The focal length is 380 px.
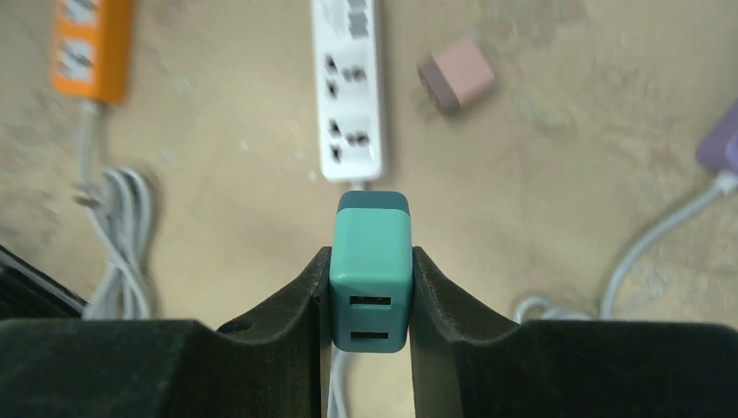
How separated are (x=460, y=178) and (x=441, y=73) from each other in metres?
0.083

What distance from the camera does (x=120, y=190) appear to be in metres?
0.339

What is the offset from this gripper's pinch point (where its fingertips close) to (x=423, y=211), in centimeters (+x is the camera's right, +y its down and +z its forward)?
(4.1, -1.9, 16.5)

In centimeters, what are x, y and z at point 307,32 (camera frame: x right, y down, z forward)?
(-5.9, -15.7, 32.3)

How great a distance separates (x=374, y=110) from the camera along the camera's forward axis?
28.5 cm

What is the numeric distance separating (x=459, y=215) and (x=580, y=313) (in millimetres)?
122

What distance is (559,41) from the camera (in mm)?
285

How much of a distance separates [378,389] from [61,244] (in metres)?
0.359

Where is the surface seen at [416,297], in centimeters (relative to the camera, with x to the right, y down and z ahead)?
(1.1, 2.2, 10.3)

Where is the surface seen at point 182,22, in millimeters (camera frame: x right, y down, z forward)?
(-179, -178, 346)

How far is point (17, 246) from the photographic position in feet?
1.326

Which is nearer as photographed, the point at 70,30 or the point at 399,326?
the point at 399,326

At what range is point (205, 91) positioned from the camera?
1.135 ft

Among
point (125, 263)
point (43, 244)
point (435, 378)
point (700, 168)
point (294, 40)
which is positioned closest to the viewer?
point (435, 378)

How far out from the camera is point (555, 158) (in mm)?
291

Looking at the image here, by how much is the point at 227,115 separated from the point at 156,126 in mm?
77

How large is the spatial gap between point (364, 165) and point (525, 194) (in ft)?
0.422

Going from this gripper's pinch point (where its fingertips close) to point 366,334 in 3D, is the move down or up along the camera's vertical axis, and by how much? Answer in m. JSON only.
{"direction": "down", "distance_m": 0.024}

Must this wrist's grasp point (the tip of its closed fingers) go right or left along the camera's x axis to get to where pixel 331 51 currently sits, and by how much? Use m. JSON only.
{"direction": "left", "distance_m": 0.033}

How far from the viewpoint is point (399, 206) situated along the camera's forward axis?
13.6 centimetres

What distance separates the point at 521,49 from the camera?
290 mm

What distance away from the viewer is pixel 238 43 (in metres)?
0.336

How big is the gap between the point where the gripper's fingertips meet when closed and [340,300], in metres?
0.038

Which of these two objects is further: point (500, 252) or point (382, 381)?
point (382, 381)

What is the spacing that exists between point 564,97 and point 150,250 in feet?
1.299

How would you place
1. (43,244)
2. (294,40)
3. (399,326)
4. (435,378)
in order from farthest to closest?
(43,244) > (294,40) > (399,326) > (435,378)

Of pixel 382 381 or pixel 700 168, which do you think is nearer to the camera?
pixel 700 168
